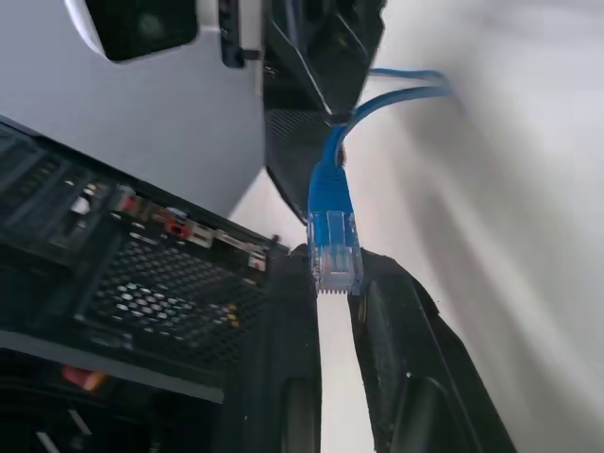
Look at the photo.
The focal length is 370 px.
Query: Compute the depth of pixel (58, 287) in camera coordinates.
Result: Relative to the camera, pixel (58, 287) sits at a depth of 22.8 cm.
Query: I'd like the distance from the camera to pixel (8, 125).
Result: Pixel (8, 125) is at a depth of 31.2 cm.
Query: please estimate depth for pixel (137, 262)
Result: In camera coordinates, pixel (137, 262) has a depth of 27.9 cm.
Query: Is pixel (492, 281) more than 9.2 cm from where the picture was taken?
Result: Yes
Query: Please identify which of pixel (561, 329) and pixel (124, 226) is nearest the camera.
Result: Between pixel (561, 329) and pixel (124, 226), the one closer to the camera is pixel (561, 329).
Query: Estimate the distance between the camera and pixel (310, 288).
Result: From where the picture was taken, pixel (310, 288) is about 7.5 cm away.
Query: how far is pixel (310, 288) from pixel (124, 226) in real life
Result: The real-world distance between pixel (124, 226) and pixel (310, 288) is approximately 26.7 cm.
